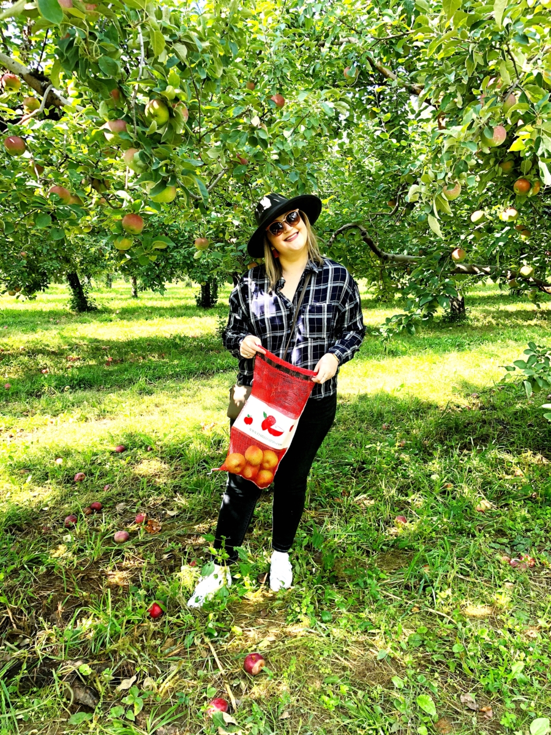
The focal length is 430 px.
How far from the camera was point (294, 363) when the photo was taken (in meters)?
1.93

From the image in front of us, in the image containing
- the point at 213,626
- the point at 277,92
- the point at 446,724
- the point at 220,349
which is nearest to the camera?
the point at 446,724

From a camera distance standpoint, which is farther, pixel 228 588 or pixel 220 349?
pixel 220 349

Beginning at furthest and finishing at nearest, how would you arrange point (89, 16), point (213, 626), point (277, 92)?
1. point (277, 92)
2. point (213, 626)
3. point (89, 16)

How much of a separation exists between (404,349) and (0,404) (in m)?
6.40

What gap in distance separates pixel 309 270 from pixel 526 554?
2.00 metres

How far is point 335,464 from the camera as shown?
3463mm

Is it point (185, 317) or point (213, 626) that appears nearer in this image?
point (213, 626)

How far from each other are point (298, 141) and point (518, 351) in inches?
240

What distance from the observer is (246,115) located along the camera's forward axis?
6.70 feet

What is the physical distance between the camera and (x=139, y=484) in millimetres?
3213

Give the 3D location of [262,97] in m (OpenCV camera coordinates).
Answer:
(-0.06, -1.31, 2.12)

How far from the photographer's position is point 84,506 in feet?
9.51

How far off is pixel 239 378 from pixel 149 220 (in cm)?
521

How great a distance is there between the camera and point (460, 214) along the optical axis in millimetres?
3623

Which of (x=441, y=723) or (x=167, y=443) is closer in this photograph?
(x=441, y=723)

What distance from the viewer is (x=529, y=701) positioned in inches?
64.6

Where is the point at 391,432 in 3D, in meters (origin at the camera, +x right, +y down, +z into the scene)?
(1.07, 0.60, 4.01)

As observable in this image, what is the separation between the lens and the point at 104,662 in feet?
6.00

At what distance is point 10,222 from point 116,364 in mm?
5415

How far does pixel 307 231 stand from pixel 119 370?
19.5 ft

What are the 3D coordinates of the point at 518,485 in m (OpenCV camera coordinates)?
(1.70, 0.83, 3.04)

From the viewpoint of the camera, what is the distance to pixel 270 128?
82.7 inches
